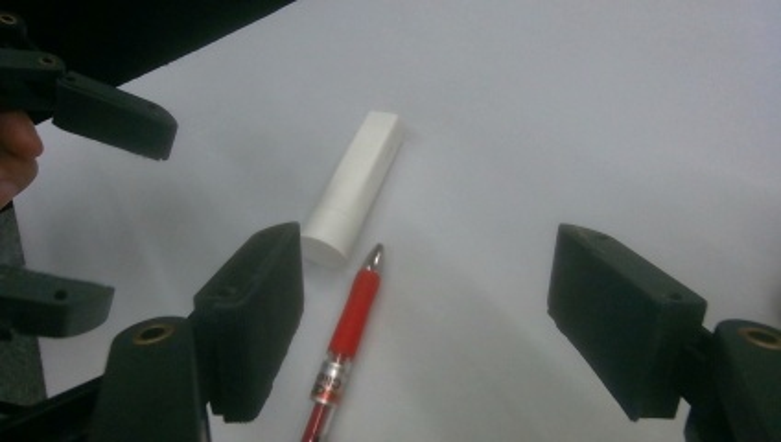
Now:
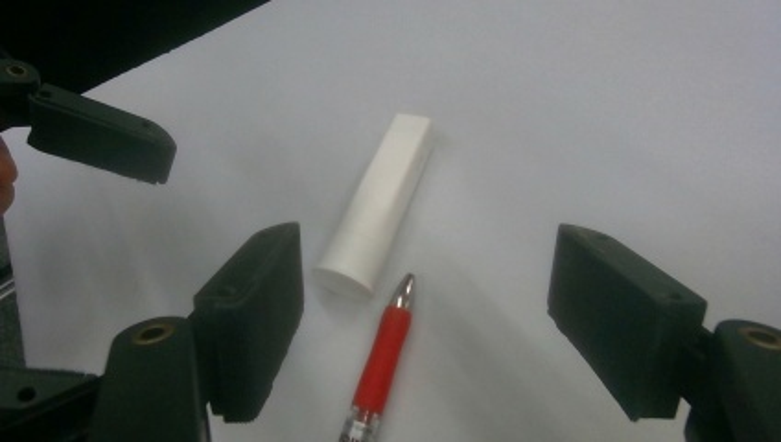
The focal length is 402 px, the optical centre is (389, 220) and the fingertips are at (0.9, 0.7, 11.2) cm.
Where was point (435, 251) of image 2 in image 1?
[403, 226]
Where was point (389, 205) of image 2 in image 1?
[362, 187]
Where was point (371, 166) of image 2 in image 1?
[345, 155]
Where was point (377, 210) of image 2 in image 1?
[352, 190]
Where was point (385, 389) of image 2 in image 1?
[357, 338]
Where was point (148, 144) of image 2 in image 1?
[153, 122]
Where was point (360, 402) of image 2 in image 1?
[334, 348]
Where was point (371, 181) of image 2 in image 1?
[345, 167]
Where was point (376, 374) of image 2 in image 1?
[349, 325]
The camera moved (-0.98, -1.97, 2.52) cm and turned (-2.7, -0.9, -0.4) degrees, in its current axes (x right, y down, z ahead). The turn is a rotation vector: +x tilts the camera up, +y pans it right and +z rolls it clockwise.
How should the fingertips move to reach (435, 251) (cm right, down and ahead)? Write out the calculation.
In image 1: (403, 226)
Lens distortion: small
With the camera's turn undone = (403, 226) rotated by (2.7, 0.9, 0.4) degrees = (409, 207)
Disparity in y = 207 - 251 = -44 px
Pixels from centre = 207 - 220 = -13 px
Depth = (focal length * move down - pixels from centre * move ahead) / disparity = (402 * (-1.97) - (-13) * 2.52) / (-44) = (-791.94 - (-32.76)) / (-44) = -759.18 / (-44) = 17.3 cm
Right of the camera = (x - centre x) * depth / focal length = (435 - 389) * 17.3 / 402 = 2.0 cm
Down from the camera = (y - centre y) * depth / focal length = (251 - 220) * 17.3 / 402 = 1.3 cm
Offset = (right, down, depth) - fingertips = (2.0, 1.3, 17.3) - (0.9, 0.7, 11.2) = (1.1, 0.6, 6.1) cm
Between the fingers? no
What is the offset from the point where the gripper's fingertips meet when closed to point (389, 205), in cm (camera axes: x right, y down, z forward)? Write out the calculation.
In image 1: (362, 187)
Lens distortion: small
With the camera's turn undone = (362, 187) rotated by (2.7, 0.9, 0.4) degrees = (369, 168)
Disparity in y = 168 - 205 = -37 px
Pixels from centre = 168 - 220 = -52 px
Depth = (focal length * move down - pixels from centre * move ahead) / disparity = (402 * (-1.97) - (-52) * 2.52) / (-37) = (-791.94 - (-131.04)) / (-37) = -660.9 / (-37) = 17.9 cm
Right of the camera = (x - centre x) * depth / focal length = (389 - 389) * 17.9 / 402 = 0.0 cm
Down from the camera = (y - centre y) * depth / focal length = (205 - 220) * 17.9 / 402 = -0.7 cm
Offset = (right, down, depth) - fingertips = (0.0, -0.7, 17.9) - (0.9, 0.7, 11.2) = (-0.9, -1.4, 6.7) cm
Between the fingers? no
